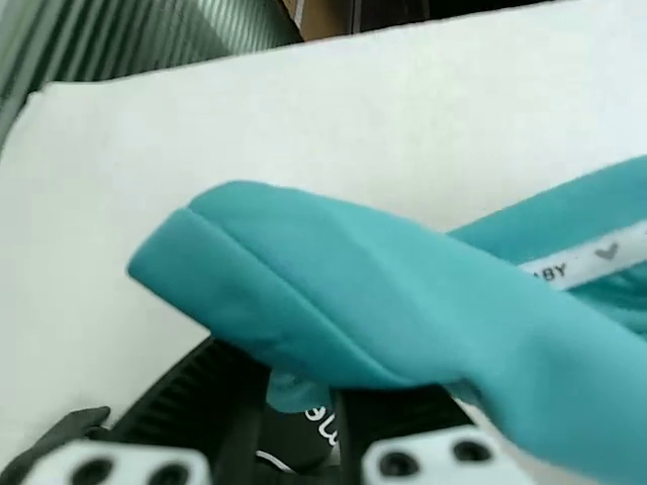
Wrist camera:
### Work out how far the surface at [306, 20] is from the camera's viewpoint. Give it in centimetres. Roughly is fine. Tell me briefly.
The surface at [306, 20] sits 111 cm from the camera.

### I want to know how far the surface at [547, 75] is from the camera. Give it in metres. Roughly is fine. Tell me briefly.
The distance between the lens and the surface at [547, 75] is 0.31 m.

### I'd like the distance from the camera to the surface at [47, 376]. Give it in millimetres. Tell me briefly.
The distance from the camera to the surface at [47, 376] is 337 mm.

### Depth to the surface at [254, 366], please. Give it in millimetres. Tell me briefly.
Measured from the camera, the surface at [254, 366] is 103 mm away.

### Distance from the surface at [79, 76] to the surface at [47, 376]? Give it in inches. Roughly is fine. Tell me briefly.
Going straight from the surface at [47, 376] to the surface at [79, 76] covers 15 in.

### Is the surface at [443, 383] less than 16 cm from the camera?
yes

